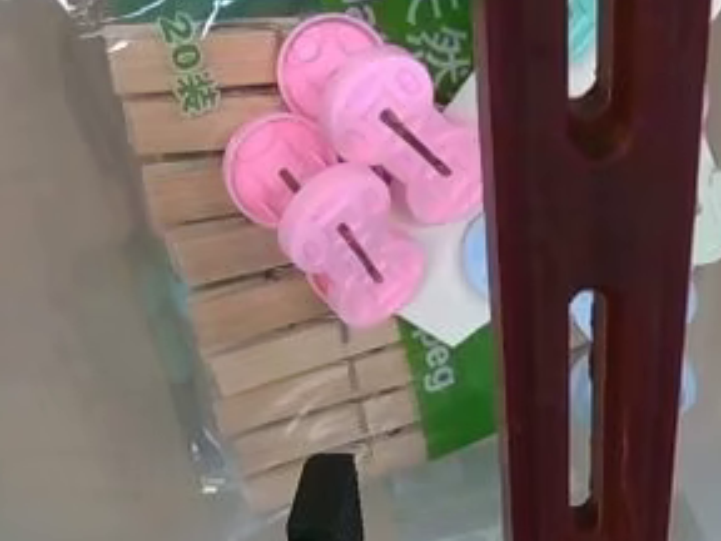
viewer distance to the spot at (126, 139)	23.4 centimeters
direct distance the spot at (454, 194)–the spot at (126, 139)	7.5 centimeters
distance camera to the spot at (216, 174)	22.9 centimeters
